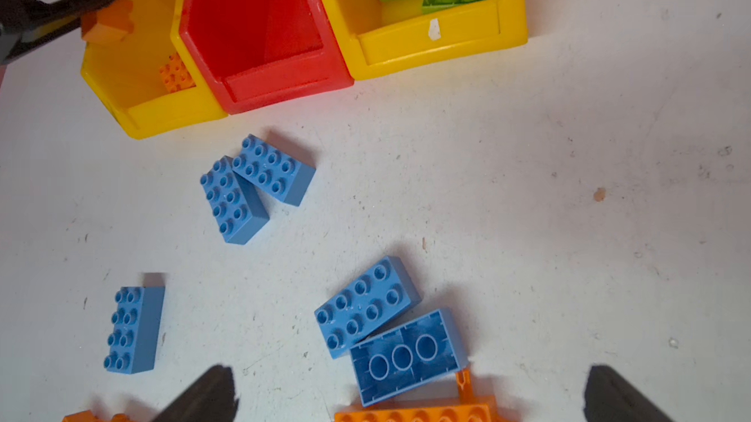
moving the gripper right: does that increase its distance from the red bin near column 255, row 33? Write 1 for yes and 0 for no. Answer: 1
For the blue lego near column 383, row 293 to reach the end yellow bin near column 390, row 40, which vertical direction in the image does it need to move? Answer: up
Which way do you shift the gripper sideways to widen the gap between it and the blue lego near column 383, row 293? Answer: right
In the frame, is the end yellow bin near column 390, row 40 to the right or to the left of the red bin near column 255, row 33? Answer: right
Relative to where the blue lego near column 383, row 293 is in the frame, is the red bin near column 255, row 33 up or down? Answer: up
